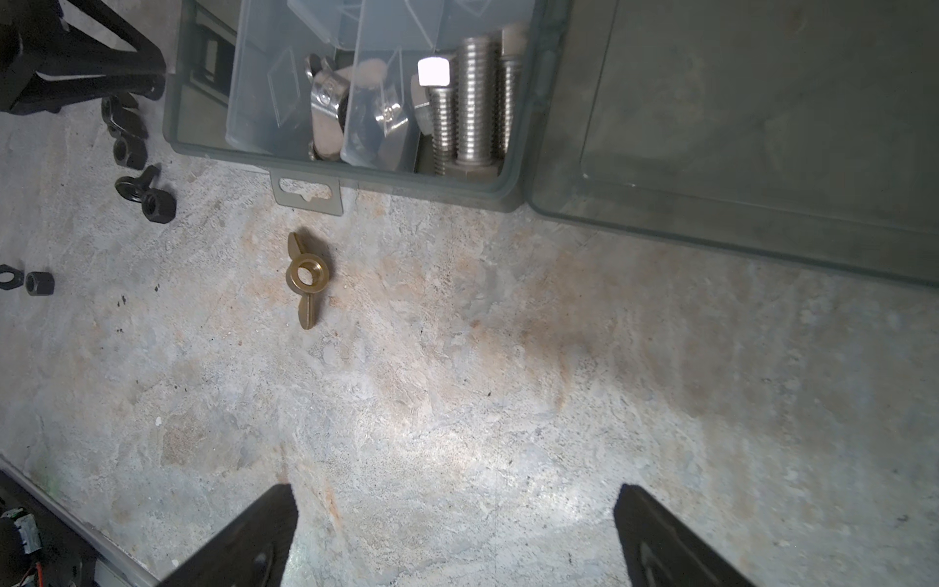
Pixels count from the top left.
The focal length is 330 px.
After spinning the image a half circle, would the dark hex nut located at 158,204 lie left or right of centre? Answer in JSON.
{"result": "right"}
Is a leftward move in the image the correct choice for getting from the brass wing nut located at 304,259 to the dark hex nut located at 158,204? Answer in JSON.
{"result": "yes"}
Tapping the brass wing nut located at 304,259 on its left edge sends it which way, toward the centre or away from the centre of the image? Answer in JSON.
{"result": "toward the centre"}
